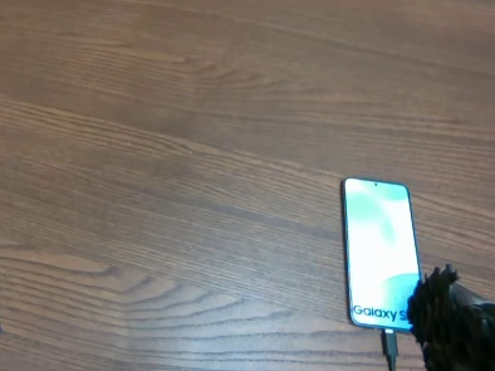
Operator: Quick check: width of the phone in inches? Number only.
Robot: 3.0
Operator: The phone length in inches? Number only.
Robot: 6.1
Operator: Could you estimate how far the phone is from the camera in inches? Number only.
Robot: 17.6
